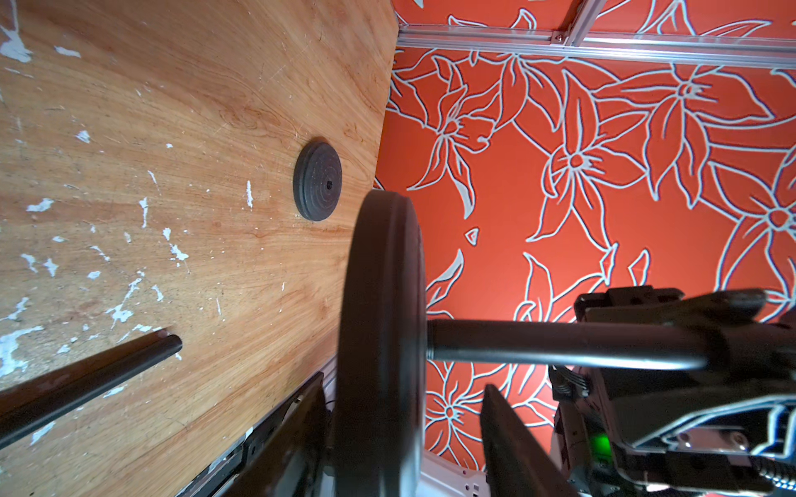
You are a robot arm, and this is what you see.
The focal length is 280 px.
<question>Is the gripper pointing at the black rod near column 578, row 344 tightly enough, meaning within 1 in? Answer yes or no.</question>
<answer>no</answer>
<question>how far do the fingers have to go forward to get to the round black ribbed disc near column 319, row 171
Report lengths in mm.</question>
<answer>331 mm</answer>
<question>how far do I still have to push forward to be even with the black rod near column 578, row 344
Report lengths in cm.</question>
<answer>1.8 cm</answer>
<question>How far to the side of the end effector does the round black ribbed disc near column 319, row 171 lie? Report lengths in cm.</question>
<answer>left: 11.7 cm</answer>
